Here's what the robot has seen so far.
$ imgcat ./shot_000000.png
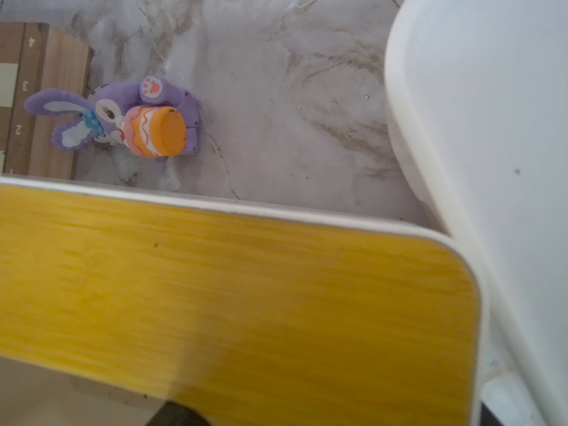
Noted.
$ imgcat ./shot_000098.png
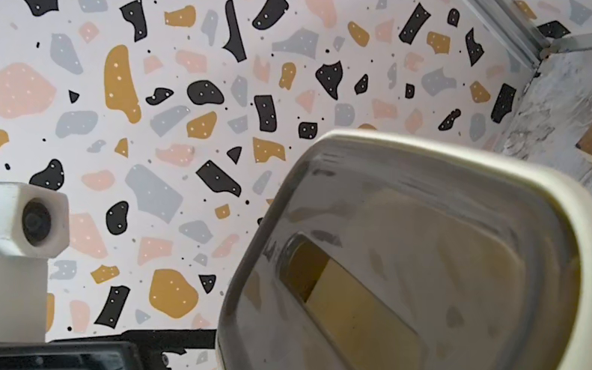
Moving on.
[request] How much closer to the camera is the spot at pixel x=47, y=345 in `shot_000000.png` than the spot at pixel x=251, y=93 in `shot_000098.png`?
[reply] 56.0 centimeters
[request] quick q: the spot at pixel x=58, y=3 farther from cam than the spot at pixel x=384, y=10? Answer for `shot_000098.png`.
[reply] Nope
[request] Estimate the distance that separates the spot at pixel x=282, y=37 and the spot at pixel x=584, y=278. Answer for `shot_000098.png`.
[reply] About 59.9 centimeters
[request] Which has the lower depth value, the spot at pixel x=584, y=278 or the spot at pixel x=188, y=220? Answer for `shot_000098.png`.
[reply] The spot at pixel x=584, y=278
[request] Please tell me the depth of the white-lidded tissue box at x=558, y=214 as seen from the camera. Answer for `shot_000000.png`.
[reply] About 6.3 centimeters
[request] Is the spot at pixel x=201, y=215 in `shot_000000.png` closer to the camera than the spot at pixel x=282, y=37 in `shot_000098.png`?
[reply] Yep
